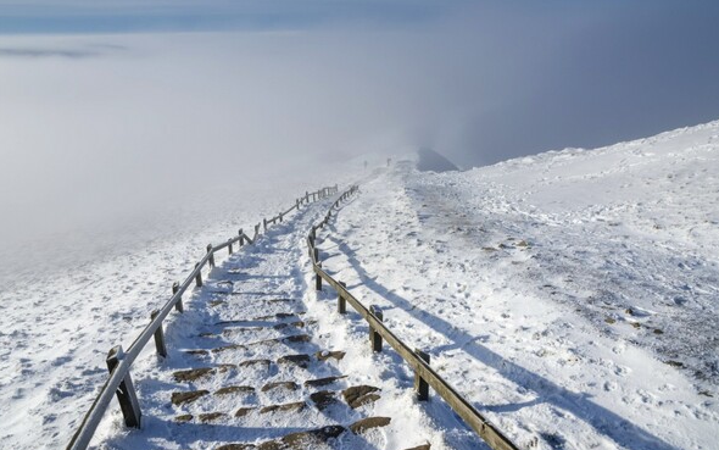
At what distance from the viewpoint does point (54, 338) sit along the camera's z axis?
10.9 m

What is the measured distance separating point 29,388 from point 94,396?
7.24 ft

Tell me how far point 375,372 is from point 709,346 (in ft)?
18.9

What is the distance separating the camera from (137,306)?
42.3ft

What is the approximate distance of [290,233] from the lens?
23672 millimetres

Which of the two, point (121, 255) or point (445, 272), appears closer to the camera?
point (445, 272)

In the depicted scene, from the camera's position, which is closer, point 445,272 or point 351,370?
point 351,370

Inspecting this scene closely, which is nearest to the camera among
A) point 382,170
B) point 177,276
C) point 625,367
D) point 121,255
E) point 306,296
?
point 625,367

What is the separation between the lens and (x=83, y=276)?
797 inches

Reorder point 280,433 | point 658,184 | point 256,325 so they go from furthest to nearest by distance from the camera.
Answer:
point 658,184
point 256,325
point 280,433

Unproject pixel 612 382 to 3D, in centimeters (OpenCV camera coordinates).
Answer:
(387, 241, 629)

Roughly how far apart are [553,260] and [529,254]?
0.82 meters

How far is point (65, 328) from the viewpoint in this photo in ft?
38.4

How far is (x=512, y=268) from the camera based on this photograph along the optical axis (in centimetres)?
1173

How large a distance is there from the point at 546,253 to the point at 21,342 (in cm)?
1570

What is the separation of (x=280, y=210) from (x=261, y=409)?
105 ft

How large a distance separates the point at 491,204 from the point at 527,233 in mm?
8007

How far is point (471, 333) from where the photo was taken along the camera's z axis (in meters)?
8.31

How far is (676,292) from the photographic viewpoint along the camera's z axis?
9.67 meters

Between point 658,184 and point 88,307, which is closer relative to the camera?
point 88,307

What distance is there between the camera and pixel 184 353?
313 inches

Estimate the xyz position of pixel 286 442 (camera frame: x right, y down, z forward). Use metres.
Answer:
(-0.88, 2.63, 4.86)

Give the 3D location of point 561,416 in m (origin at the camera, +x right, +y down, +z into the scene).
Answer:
(2.72, 2.58, 5.53)
